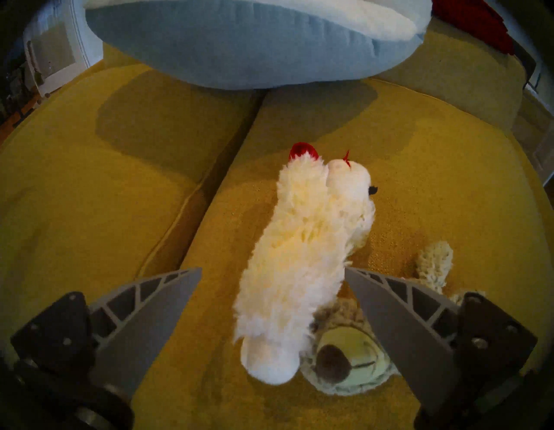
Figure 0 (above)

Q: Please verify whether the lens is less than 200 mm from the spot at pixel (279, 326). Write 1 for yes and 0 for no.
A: 1
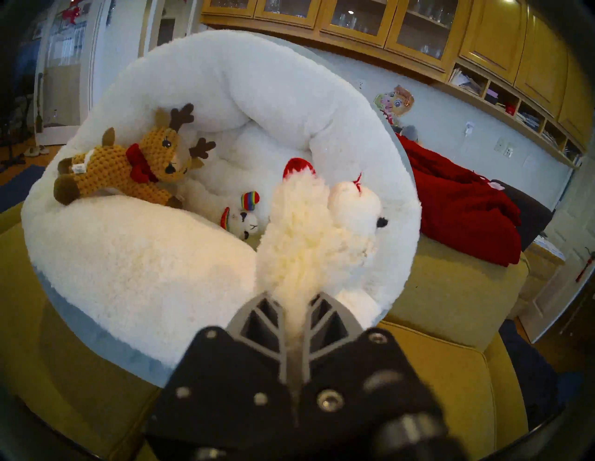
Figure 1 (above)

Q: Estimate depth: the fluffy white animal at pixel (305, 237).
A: 116 mm.
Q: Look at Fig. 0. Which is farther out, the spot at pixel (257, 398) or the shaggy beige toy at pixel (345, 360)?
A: The spot at pixel (257, 398).
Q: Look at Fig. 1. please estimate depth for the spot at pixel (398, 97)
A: 1550 mm.
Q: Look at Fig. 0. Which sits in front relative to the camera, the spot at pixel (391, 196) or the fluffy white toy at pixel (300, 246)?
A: The fluffy white toy at pixel (300, 246).
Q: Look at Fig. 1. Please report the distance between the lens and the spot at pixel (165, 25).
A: 1373 mm.
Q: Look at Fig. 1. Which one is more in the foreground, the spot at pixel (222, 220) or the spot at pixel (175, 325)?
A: The spot at pixel (175, 325).
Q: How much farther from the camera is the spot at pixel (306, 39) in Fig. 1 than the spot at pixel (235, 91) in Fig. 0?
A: 972 mm.
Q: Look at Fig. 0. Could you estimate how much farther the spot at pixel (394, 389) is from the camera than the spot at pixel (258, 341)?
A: 32 mm.
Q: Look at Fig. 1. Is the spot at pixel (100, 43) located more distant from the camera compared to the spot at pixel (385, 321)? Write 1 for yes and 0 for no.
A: 1
